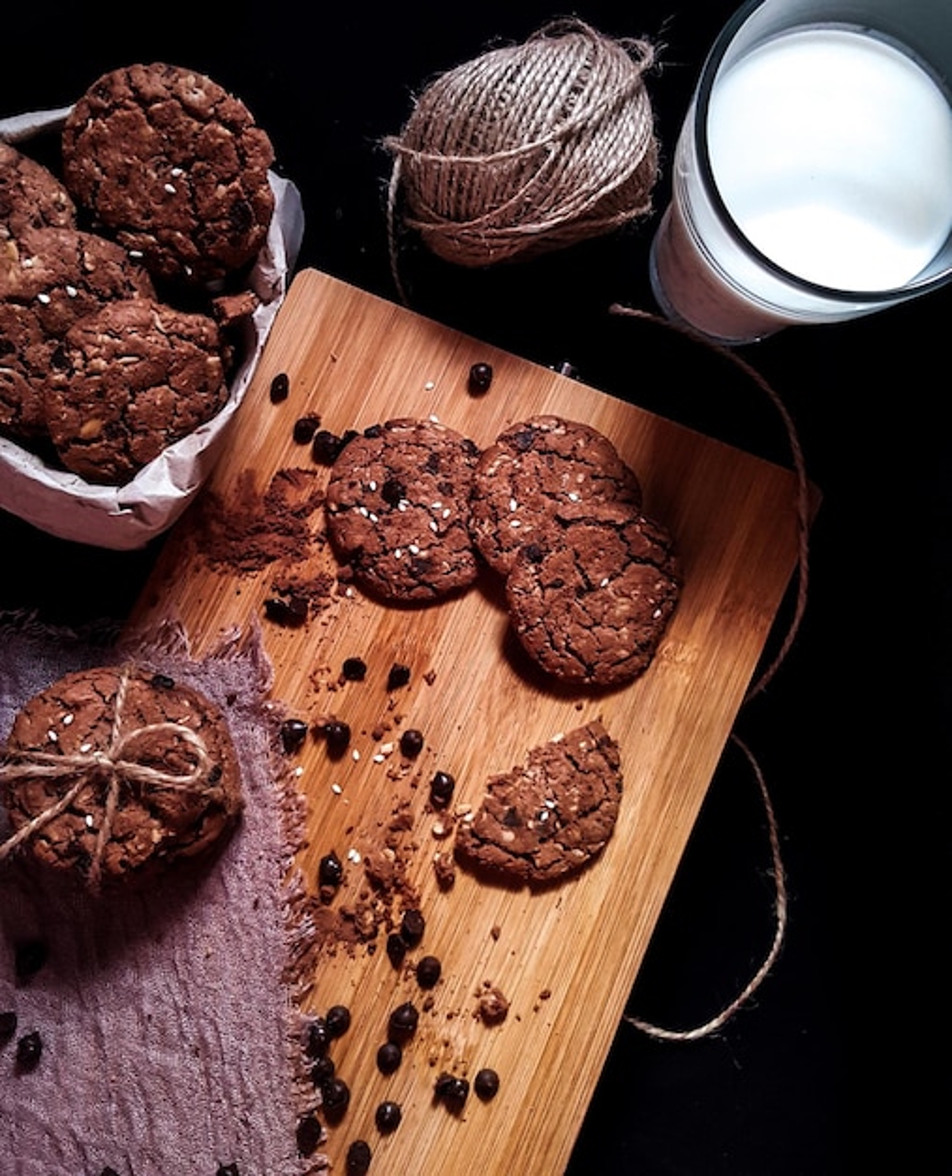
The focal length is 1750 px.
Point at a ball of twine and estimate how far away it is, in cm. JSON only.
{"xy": [528, 147], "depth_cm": 53.1}
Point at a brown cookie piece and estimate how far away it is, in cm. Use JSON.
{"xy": [171, 170], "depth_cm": 51.1}
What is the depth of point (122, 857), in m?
0.515
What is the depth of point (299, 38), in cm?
60.1
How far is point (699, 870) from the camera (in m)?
0.605
